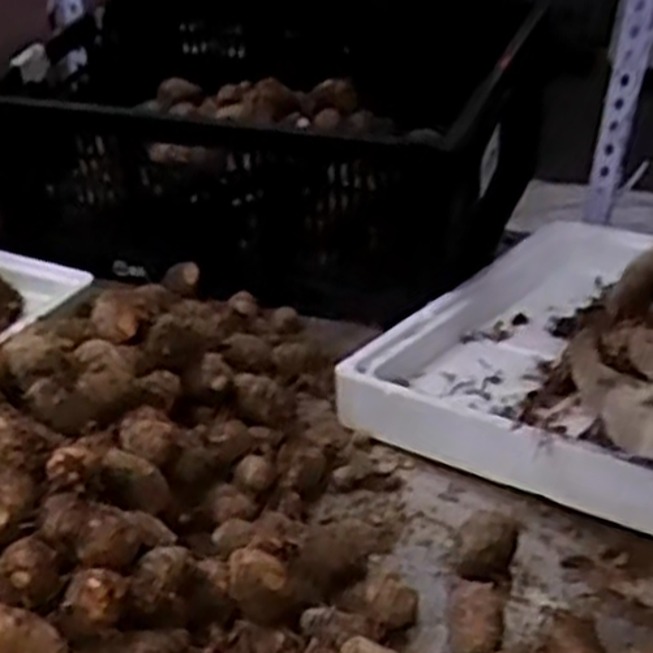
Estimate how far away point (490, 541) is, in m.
0.725
